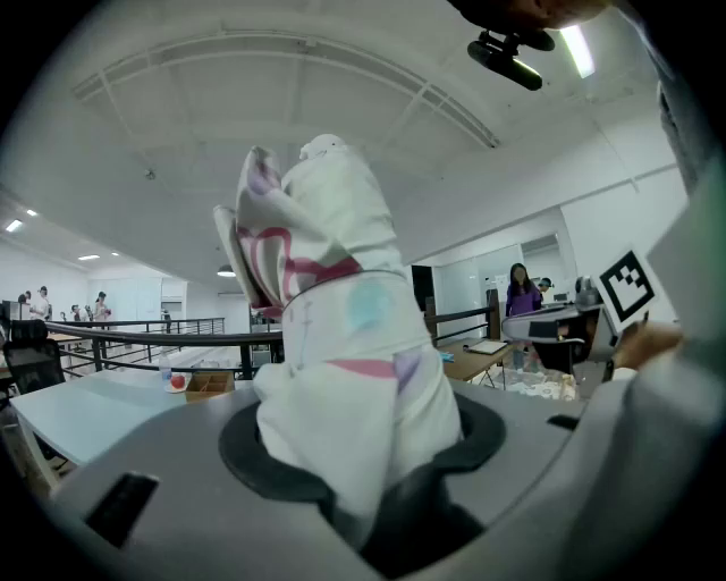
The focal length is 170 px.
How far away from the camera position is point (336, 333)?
0.070 meters

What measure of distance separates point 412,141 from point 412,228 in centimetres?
185.6

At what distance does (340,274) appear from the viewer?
81 millimetres

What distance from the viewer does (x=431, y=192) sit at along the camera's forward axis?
3.199 metres

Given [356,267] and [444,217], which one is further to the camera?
[444,217]

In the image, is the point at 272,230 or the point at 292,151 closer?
the point at 272,230

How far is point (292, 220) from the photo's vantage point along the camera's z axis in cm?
8.4

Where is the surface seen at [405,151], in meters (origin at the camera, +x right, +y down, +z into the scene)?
(0.765, -2.437, 2.479)

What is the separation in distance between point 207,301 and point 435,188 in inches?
308.98

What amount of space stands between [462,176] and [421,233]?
4.677 ft

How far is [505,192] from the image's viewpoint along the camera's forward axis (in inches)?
78.77

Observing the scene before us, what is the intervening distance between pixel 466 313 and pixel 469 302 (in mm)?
3155

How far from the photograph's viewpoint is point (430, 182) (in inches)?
125.37

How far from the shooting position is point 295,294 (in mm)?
85

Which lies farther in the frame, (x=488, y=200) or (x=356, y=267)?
(x=488, y=200)

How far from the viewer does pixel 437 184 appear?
3.048 meters

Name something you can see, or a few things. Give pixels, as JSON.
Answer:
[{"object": "umbrella", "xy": [342, 363]}]

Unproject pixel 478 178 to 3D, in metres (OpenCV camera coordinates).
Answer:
(2.019, -1.937, 2.329)
